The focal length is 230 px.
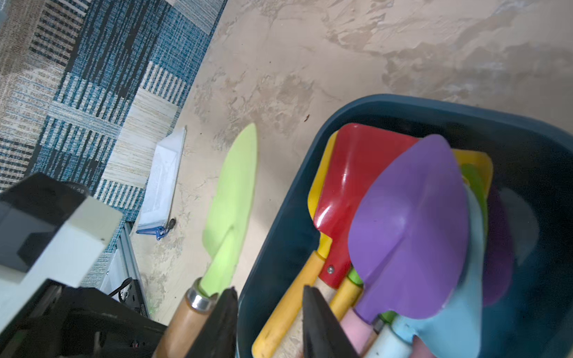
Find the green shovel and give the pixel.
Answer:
(232, 194)

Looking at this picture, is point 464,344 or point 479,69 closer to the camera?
point 464,344

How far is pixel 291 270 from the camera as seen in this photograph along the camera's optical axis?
25.3 cm

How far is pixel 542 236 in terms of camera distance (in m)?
0.16

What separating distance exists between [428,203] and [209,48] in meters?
0.63

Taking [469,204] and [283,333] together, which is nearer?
[469,204]

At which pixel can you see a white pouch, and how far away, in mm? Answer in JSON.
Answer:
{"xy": [163, 182], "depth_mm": 566}

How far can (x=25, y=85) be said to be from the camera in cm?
45.2

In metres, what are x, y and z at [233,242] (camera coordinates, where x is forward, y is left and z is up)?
(0.143, 0.033, -0.036)

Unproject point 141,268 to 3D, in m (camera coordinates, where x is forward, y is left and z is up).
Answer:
(0.540, 0.346, -0.198)

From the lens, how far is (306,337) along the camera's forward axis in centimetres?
9.0

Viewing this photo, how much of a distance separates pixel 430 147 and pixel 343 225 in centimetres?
8.4

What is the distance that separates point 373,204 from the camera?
17.6cm

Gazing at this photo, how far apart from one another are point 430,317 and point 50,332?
0.20 metres

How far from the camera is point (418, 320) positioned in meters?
0.15

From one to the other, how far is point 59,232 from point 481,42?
31.7cm

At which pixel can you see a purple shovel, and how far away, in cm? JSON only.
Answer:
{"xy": [408, 229], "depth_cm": 15.5}

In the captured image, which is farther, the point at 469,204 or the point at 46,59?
the point at 46,59

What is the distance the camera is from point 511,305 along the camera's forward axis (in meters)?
0.16

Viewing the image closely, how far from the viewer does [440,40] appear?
233 millimetres
